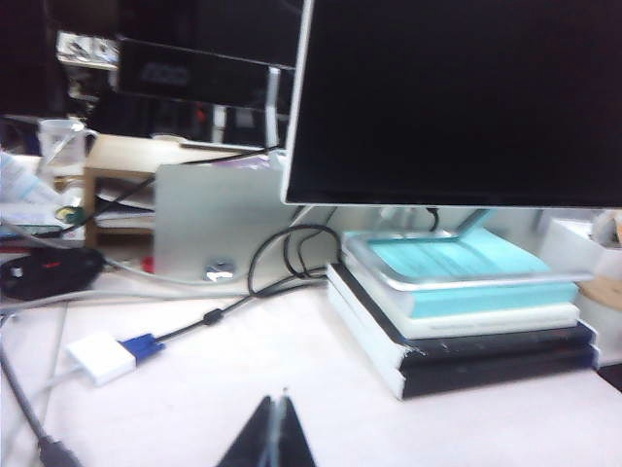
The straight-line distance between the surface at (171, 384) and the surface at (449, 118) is fifteen inches.
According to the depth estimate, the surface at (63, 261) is twenty-one inches from the camera.
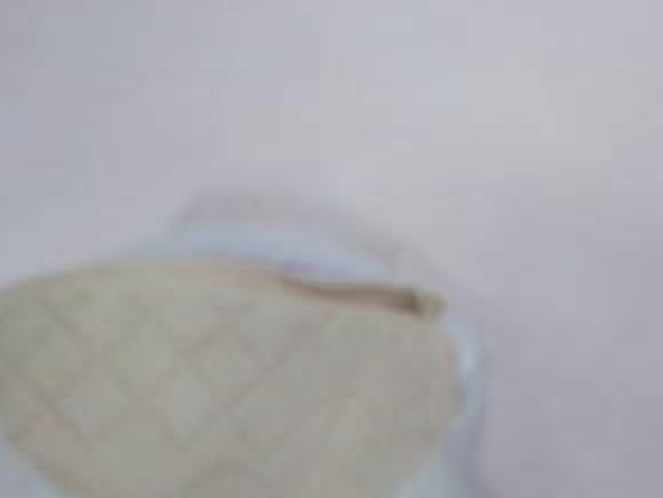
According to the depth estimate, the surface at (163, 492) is three inches from the camera.
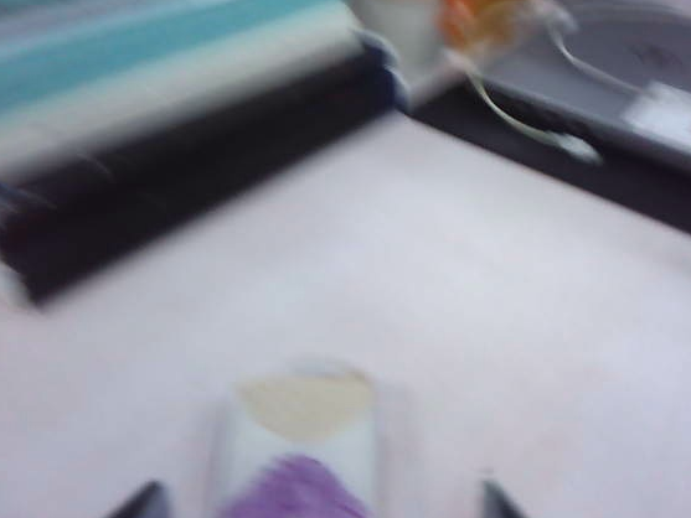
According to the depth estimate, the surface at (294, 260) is twelve inches from the camera.
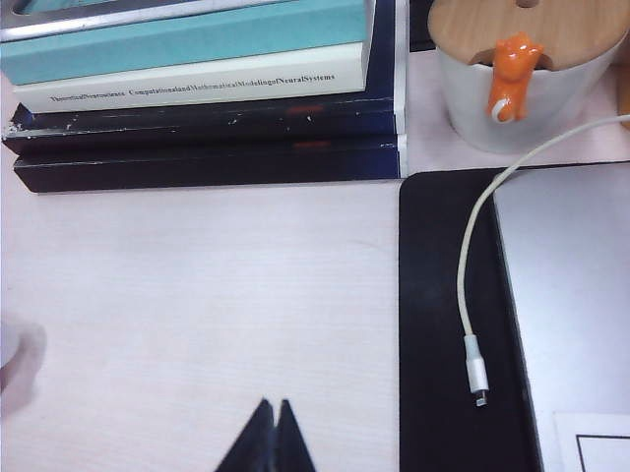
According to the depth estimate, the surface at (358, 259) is eleven inches from the camera.
